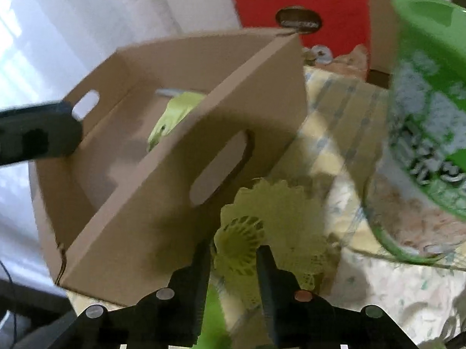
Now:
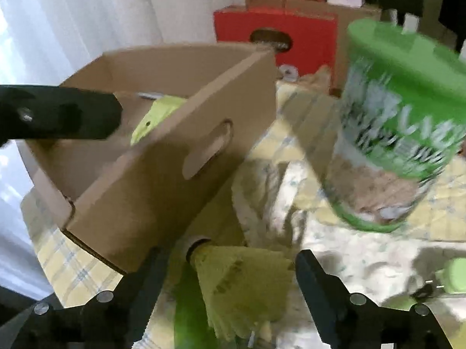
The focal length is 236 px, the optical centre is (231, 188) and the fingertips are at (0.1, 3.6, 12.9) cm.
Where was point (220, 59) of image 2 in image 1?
[237, 49]
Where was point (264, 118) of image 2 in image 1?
[294, 117]
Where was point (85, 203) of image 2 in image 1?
[77, 252]
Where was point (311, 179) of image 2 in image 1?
[350, 197]
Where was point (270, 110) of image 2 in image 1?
[300, 105]
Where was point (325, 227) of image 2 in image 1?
[363, 260]
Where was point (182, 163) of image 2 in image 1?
[188, 191]
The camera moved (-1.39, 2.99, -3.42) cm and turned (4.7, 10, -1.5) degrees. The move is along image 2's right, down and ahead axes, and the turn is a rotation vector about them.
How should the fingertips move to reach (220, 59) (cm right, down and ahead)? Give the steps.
In image 1: (237, 49)
Lens distortion: too large to triangulate
Depth ≈ 23.5 cm
Right of the camera ≈ -1.3 cm
Down from the camera ≈ -14.5 cm
From the fingertips = (right, down, depth) − fingertips = (-1.3, -14.5, 23.5) − (0.1, 3.6, 12.9) = (-1.4, -18.1, 10.6) cm
Between the fingers? no
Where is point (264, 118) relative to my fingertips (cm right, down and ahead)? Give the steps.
In image 1: (294, 117)
Lens distortion: small
Corrected for the turn = (294, 117) rotated by (-4.7, -10, 1.5) degrees = (252, 141)
Disparity in y = 141 − 118 = 23 px
Pixels from centre = 141 − 188 = -47 px
Depth = (focal length × move down − pixels from centre × move ahead) ÷ disparity = (236 × 2.99 − (-47) × (-3.42)) ÷ 23 = (705.64 − 160.74) ÷ 23 = 544.9 ÷ 23 = 23.7 cm
Right of the camera ≈ 3.4 cm
Down from the camera ≈ -7.3 cm
From the fingertips = (right, down, depth) − fingertips = (3.4, -7.3, 23.7) − (0.1, 3.6, 12.9) = (3.3, -10.9, 10.8) cm
Between the fingers? no
